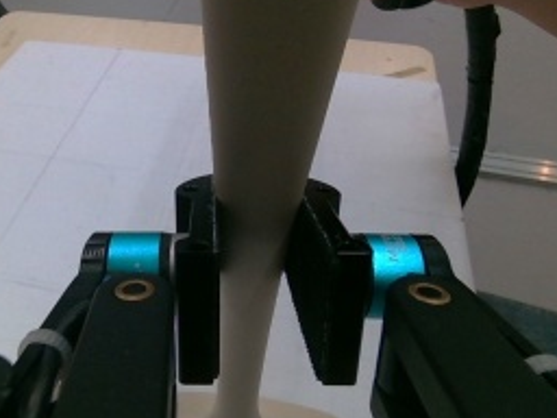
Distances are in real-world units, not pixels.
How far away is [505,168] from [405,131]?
109.0 cm

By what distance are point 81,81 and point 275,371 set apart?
0.38 meters

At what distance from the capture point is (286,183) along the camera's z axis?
3.41 inches

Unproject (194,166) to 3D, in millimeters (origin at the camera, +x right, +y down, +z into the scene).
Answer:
(-79, -40, 437)

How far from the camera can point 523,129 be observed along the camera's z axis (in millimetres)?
1582

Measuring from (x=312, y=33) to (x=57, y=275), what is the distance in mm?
343

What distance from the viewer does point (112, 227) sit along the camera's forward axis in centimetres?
38.3

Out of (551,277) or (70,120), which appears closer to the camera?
(70,120)

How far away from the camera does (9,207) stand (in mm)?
386

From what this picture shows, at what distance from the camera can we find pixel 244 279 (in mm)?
102

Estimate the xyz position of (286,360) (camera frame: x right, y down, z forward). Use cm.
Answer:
(0.4, 10.2, 32.8)

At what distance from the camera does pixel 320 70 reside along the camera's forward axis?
7.2 centimetres

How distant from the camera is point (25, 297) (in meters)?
0.34

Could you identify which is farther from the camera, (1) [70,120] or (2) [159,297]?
(1) [70,120]

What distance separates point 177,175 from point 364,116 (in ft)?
0.68

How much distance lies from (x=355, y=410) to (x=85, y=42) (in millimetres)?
524

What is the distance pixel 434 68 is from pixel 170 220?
380 millimetres

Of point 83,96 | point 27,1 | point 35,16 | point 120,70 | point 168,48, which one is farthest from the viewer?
point 27,1

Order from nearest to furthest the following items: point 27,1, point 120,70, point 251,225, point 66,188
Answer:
point 251,225
point 66,188
point 120,70
point 27,1

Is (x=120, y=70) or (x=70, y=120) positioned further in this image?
(x=120, y=70)

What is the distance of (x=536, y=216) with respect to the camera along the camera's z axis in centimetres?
135.6

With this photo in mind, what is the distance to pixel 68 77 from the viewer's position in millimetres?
512

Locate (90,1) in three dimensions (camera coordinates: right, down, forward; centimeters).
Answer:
(-79.9, -88.8, 188.9)
